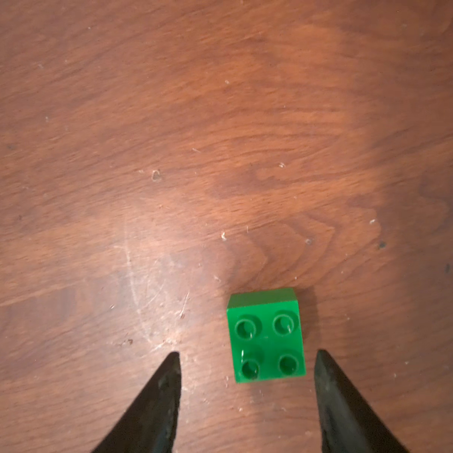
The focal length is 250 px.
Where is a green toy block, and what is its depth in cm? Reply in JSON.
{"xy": [263, 315], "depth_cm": 11.4}
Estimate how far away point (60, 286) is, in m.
0.131
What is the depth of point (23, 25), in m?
0.124
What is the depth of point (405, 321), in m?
0.127
